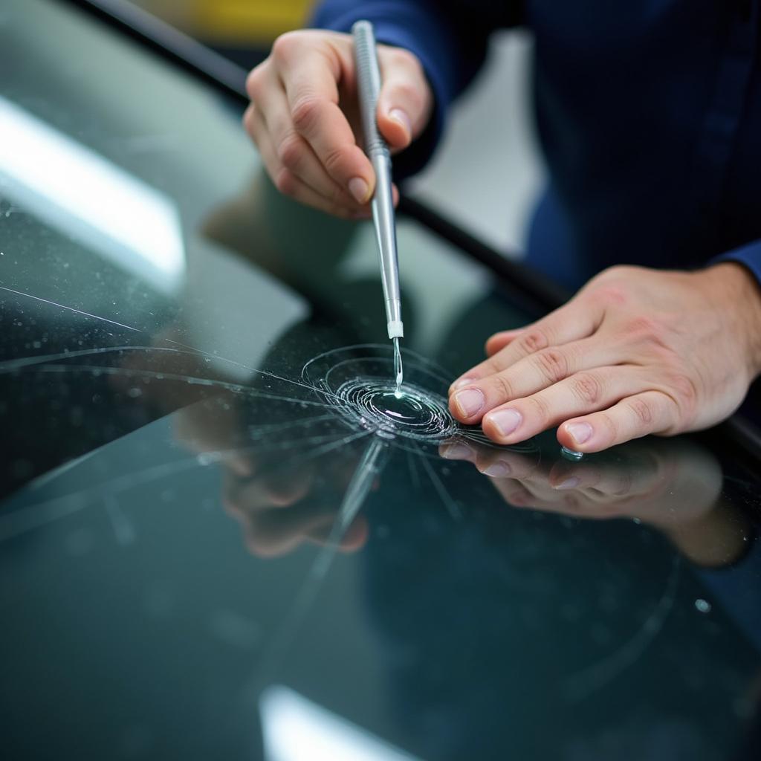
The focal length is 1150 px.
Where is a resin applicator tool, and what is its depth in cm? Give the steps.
Pixel: (382, 183)
Endpoints: (360, 21), (397, 392)
Apparent size = √((397 − 360)² + (392 − 21)²) = 373 px
True size ≈ 16.0 cm
Distance = focal length × true size ÷ apparent size = 1150 × 16.0 ÷ 373 = 49.3 cm
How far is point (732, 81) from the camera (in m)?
0.535
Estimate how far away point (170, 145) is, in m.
0.571
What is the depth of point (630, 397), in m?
0.441
